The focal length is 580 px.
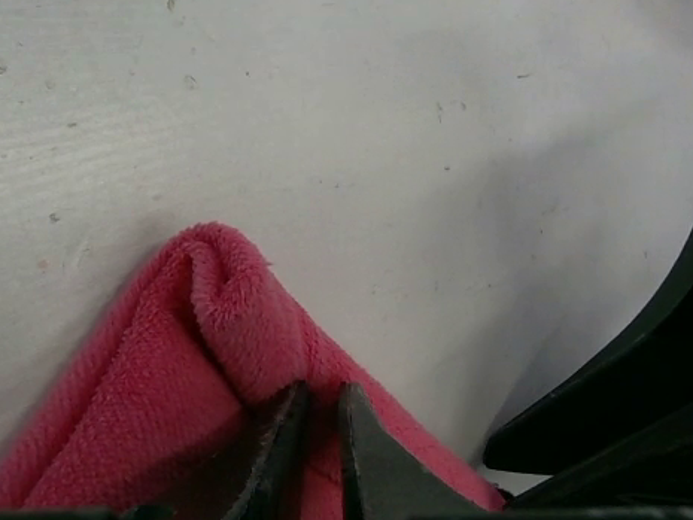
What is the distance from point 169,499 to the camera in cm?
7.9

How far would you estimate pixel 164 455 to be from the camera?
4.54 inches

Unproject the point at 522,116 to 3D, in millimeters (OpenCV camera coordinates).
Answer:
(74, -60, 247)

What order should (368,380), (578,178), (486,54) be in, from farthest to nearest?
(578,178)
(486,54)
(368,380)

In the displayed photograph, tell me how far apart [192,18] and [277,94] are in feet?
0.09

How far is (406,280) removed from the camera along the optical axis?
192 mm

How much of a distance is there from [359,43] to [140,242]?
0.10 meters

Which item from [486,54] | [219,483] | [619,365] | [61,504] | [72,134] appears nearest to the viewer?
[219,483]

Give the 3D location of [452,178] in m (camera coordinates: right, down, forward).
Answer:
(0.038, -0.029, 0.212)

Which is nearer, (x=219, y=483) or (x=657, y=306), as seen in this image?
(x=219, y=483)

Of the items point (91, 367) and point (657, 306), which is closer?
point (91, 367)

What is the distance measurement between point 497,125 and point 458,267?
6.3 cm

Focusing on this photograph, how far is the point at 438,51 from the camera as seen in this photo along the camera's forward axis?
212 mm

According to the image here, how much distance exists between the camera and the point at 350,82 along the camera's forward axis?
0.598 feet

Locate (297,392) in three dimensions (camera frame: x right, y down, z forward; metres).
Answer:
(-0.011, 0.031, 0.135)

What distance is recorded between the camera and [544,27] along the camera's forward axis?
0.27 m

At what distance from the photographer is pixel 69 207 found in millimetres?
125

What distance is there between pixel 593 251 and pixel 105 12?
23.6cm

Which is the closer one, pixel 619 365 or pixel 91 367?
pixel 91 367

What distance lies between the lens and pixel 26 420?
0.12m

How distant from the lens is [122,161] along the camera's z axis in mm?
133

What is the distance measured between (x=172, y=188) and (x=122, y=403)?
0.05 metres

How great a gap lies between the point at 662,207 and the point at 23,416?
1.148ft
